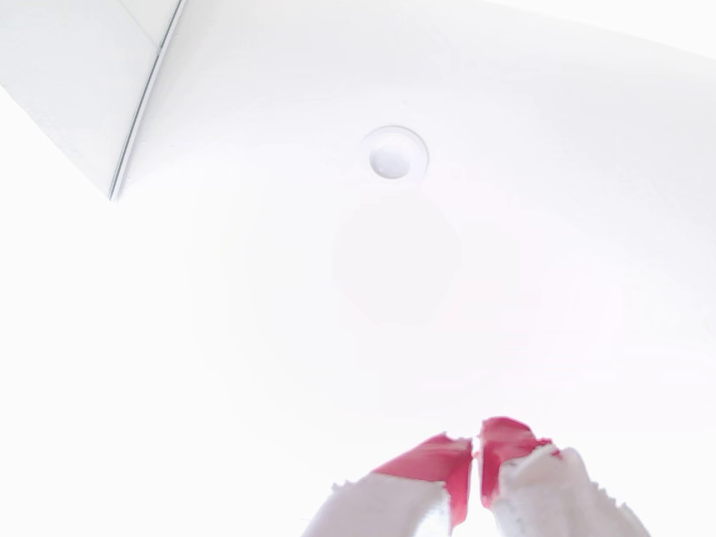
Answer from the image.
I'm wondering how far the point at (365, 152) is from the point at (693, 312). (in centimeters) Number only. 33.7
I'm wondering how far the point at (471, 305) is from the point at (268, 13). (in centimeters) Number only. 35.5
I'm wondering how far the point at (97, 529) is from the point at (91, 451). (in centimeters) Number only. 7.4
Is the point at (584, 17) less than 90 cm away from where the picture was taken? Yes
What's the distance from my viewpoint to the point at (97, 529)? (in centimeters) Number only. 63.9
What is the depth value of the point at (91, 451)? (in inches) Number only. 25.7
